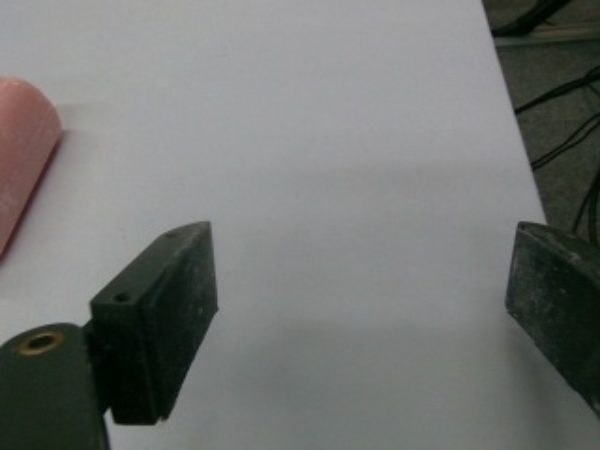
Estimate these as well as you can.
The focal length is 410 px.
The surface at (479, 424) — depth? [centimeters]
9 centimeters
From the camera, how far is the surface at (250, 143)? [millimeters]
155 millimeters
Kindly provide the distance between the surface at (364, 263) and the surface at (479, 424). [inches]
2 inches
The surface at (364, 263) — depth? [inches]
5 inches
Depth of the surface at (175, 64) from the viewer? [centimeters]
20 centimeters
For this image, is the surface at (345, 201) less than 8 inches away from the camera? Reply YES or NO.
YES
